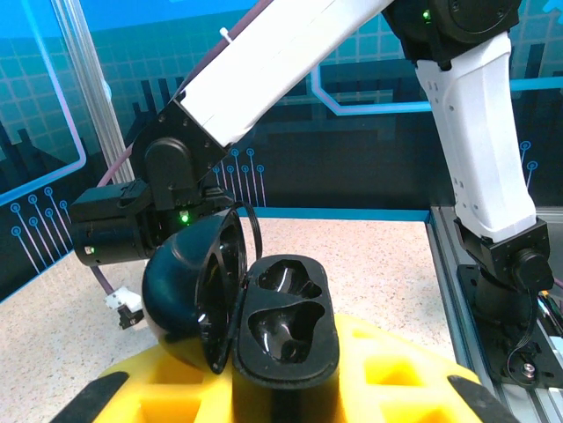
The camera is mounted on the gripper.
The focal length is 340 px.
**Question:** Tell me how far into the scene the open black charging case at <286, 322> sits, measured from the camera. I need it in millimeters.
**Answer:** The open black charging case at <286, 322> appears at a camera distance of 73 mm.

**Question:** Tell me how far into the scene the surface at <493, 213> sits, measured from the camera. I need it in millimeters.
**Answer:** The surface at <493, 213> appears at a camera distance of 335 mm.

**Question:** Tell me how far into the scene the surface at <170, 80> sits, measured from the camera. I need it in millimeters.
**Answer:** The surface at <170, 80> appears at a camera distance of 734 mm.

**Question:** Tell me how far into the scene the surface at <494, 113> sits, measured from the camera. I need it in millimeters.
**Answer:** The surface at <494, 113> appears at a camera distance of 290 mm.

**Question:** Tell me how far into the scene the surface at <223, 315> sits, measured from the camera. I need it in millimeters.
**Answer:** The surface at <223, 315> appears at a camera distance of 67 mm.

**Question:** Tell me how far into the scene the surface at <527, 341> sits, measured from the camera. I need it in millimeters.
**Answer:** The surface at <527, 341> appears at a camera distance of 375 mm.

